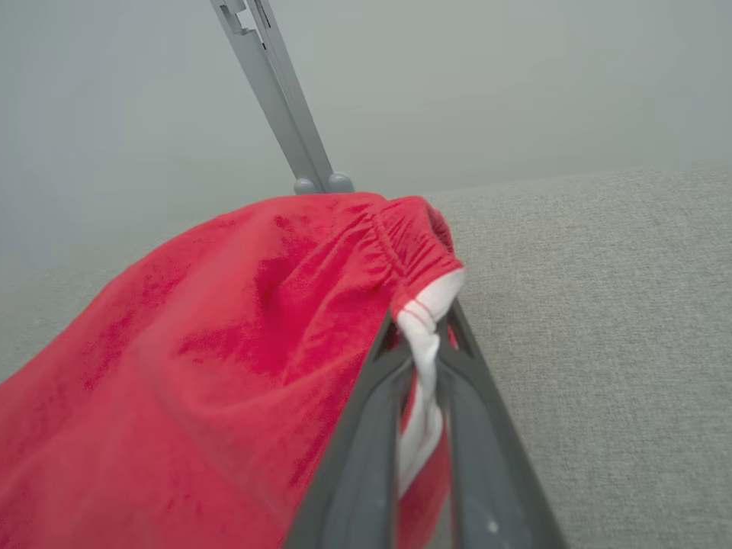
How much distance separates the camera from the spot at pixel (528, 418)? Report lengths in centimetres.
16.9cm
